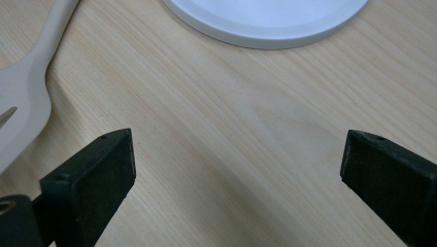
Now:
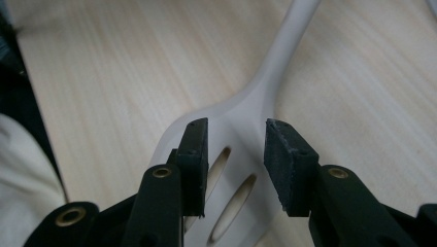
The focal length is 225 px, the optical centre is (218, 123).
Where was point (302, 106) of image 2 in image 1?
[66, 68]
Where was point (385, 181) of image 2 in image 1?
[127, 108]
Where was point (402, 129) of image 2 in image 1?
[136, 71]
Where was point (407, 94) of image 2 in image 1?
[139, 47]
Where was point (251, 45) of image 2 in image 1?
[22, 28]
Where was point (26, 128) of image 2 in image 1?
out of view
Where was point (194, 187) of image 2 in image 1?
on the gripper
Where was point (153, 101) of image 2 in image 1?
out of view
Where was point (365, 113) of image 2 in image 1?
[112, 65]
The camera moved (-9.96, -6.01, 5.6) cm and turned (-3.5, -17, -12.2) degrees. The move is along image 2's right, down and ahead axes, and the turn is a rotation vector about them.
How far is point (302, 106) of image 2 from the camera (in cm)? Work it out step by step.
Same point in image 1: (66, 68)
Lens distortion: small
With the camera's turn undone = (66, 68) rotated by (3.5, 17, 12.2) degrees = (161, 40)
Shift in x = 161 - 302 = -141 px
Pixels from centre = 161 - 218 = -57 px
Depth = (focal length * move right - pixels from centre * move ahead) / shift = (225 * (-9.96) - (-57) * 5.6) / (-141) = (-2241 - (-319.2)) / (-141) = -1921.8 / (-141) = 13.6 cm
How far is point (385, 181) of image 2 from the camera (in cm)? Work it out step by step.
Same point in image 1: (127, 108)
Lens distortion: small
With the camera's turn undone = (127, 108) rotated by (3.5, 17, 12.2) degrees = (204, 85)
Shift in x = 204 - 385 = -181 px
Pixels from centre = 204 - 218 = -14 px
Depth = (focal length * move right - pixels from centre * move ahead) / shift = (225 * (-9.96) - (-14) * 5.6) / (-181) = (-2241 - (-78.4)) / (-181) = -2162.6 / (-181) = 11.9 cm
